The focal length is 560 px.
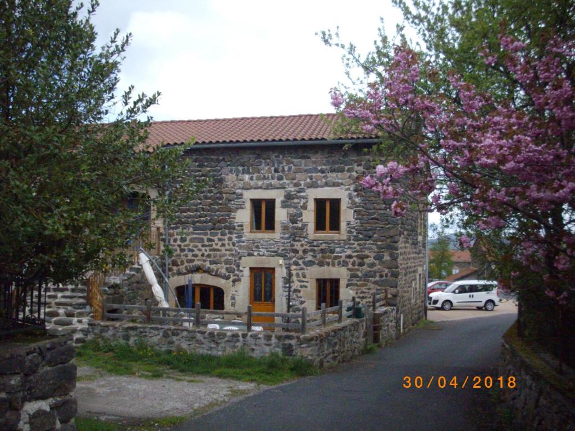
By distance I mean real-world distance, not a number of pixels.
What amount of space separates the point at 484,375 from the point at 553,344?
11.6 feet

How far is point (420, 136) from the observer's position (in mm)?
7066

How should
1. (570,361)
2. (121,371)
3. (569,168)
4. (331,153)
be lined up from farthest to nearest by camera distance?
(331,153) > (121,371) > (570,361) > (569,168)

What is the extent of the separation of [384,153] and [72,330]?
754 cm

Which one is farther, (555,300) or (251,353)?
(251,353)

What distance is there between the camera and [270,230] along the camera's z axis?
15883 millimetres

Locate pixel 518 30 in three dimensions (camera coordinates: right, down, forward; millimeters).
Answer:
(2841, -2281, 6934)

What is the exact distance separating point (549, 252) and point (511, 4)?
2898 millimetres

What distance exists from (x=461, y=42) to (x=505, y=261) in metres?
4.05

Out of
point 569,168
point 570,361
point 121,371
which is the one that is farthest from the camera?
point 121,371

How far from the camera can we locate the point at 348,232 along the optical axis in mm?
15422

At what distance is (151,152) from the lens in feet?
20.7

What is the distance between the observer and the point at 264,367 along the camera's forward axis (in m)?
10.3

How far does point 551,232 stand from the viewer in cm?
571

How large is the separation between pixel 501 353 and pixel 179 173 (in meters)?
6.45

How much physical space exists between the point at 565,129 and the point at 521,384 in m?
3.78

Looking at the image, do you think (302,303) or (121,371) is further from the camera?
(302,303)

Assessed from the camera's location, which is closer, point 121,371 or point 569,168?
point 569,168

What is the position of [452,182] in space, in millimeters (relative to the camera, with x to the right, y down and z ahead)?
(2015, -400, 6855)

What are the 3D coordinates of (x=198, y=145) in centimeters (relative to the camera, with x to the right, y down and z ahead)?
(-252, -198, 1591)

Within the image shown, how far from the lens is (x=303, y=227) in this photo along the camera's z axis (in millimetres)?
15617

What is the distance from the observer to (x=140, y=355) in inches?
435

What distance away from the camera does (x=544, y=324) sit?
26.5 feet
